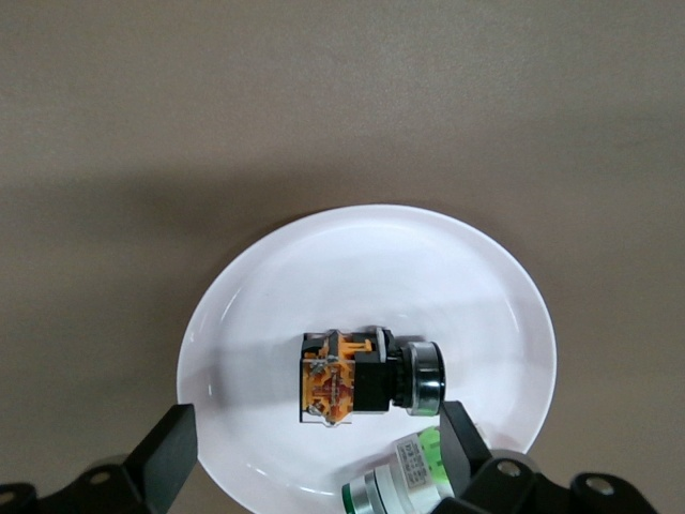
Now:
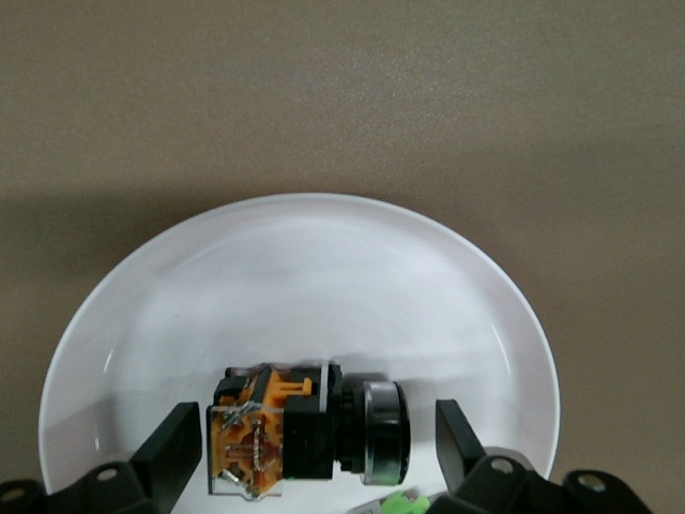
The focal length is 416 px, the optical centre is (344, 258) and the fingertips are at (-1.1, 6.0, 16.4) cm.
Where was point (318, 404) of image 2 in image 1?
[379, 357]
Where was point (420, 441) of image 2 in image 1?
[452, 385]
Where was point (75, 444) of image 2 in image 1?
[196, 390]
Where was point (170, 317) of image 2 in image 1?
[262, 296]
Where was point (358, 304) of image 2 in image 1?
[402, 283]
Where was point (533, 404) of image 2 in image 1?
[536, 358]
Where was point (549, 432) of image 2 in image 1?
[548, 381]
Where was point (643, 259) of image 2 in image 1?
[625, 246]
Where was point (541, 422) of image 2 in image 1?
[542, 373]
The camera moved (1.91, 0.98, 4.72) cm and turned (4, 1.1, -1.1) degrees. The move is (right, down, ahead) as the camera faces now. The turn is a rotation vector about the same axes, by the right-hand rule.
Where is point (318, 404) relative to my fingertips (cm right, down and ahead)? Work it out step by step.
Same point in image 1: (379, 357)
Lens distortion: small
Without the rotation = (379, 357) rotated by (-4, -1.1, 1.1) degrees = (369, 389)
Disparity in x = 369 − 318 = 51 px
Pixels from centre = 369 − 344 = 25 px
Depth = (focal length × move right − pixels from centre × move ahead) / disparity = (416 × 1.91 − 25 × 4.72) / 51 = (794.56 − 118) / 51 = 676.56 / 51 = 13.3 cm
Right of the camera = (x − centre x) × depth / focal length = (318 − 344) × 13.3 / 416 = -0.8 cm
Down from the camera = (y − centre y) × depth / focal length = (404 − 258) × 13.3 / 416 = 4.7 cm
Offset = (right, down, depth) − fingertips = (-0.8, 4.7, 13.3) − (-1.1, 6.0, 16.4) = (0.3, -1.3, -3.1) cm
Between the fingers? maybe
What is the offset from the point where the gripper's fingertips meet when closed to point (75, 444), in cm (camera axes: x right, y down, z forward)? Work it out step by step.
Same point in image 1: (196, 390)
Lens distortion: small
Without the rotation = (196, 390) rotated by (-4, -1.1, 1.1) degrees = (180, 421)
Disparity in x = 180 − 75 = 105 px
Pixels from centre = 180 − 344 = -164 px
Depth = (focal length × move right − pixels from centre × move ahead) / disparity = (416 × 1.91 − (-164) × 4.72) / 105 = (794.56 − (-774.08)) / 105 = 1568.64 / 105 = 14.9 cm
Right of the camera = (x − centre x) × depth / focal length = (75 − 344) × 14.9 / 416 = -9.6 cm
Down from the camera = (y − centre y) × depth / focal length = (444 − 258) × 14.9 / 416 = 6.7 cm
Offset = (right, down, depth) − fingertips = (-9.6, 6.7, 14.9) − (-1.1, 6.0, 16.4) = (-8.5, 0.7, -1.5) cm
Between the fingers? no
